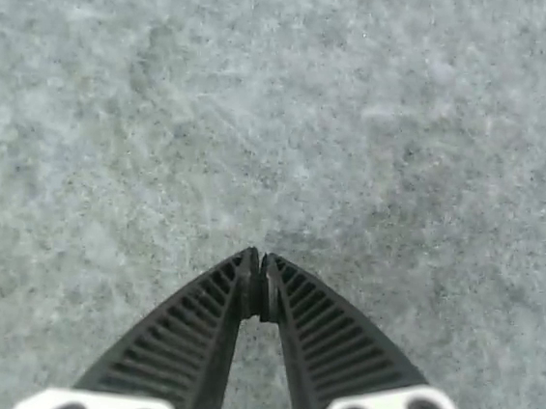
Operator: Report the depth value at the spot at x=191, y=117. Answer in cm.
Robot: 15.8 centimetres
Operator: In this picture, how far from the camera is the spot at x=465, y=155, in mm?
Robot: 175 millimetres
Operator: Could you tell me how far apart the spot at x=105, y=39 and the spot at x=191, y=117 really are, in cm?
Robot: 4.1 centimetres
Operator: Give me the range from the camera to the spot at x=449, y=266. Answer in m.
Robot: 0.164 metres
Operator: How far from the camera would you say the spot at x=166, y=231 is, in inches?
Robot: 5.9 inches
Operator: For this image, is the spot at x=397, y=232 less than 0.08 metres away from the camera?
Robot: no
